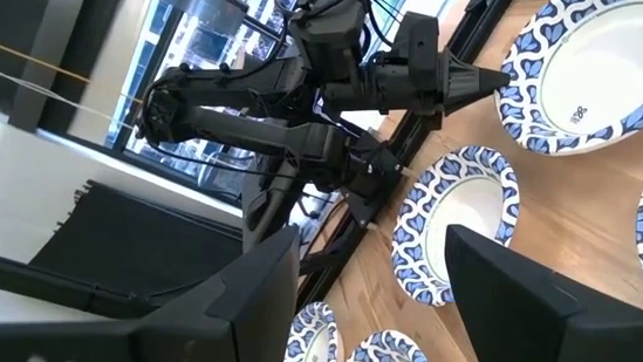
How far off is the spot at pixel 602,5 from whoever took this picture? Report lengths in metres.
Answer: 0.354
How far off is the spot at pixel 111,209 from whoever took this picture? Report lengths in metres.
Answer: 3.063
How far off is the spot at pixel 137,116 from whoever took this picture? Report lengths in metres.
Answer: 0.580
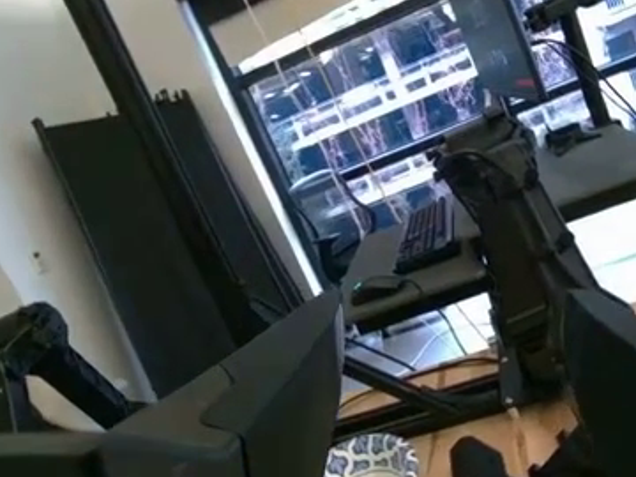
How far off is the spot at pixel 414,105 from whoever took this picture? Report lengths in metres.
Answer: 3.422
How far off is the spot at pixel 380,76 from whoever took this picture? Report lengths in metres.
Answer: 3.436
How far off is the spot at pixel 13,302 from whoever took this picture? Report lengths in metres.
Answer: 2.897
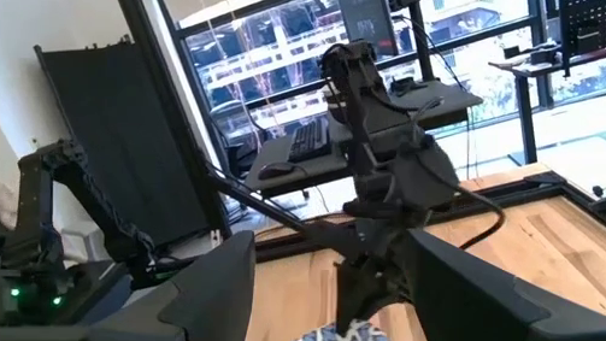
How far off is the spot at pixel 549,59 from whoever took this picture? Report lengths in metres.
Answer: 2.133
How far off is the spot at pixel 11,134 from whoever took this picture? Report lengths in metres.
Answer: 2.608
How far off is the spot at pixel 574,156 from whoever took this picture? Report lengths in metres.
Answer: 2.676
